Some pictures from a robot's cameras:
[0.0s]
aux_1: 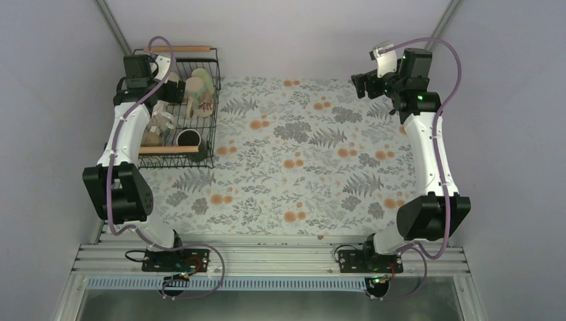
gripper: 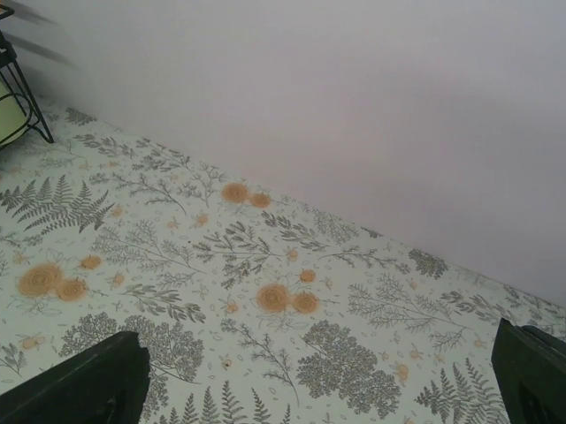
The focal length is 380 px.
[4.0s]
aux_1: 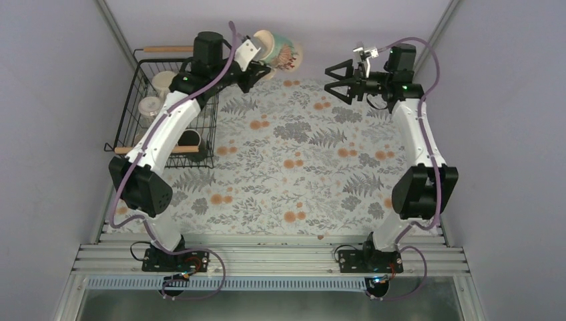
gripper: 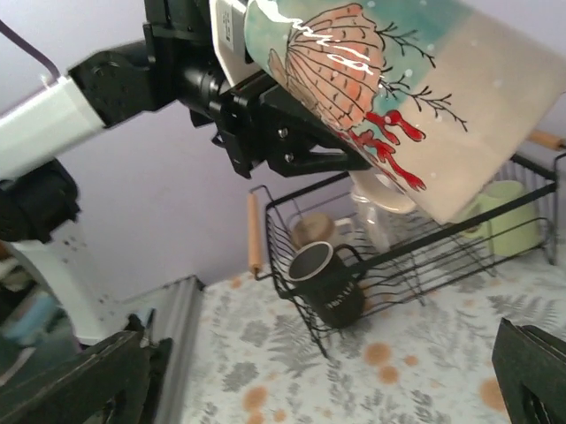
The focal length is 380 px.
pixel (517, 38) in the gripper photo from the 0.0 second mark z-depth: 11.7 inches
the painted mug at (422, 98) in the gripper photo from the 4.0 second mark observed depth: 5.7 inches
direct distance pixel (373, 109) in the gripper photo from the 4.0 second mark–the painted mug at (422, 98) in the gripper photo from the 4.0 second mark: 0.8 inches
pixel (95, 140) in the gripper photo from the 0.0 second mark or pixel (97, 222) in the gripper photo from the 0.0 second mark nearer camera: pixel (97, 222) in the gripper photo from the 0.0 second mark
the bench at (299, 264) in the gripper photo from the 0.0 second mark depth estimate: 20.2 inches
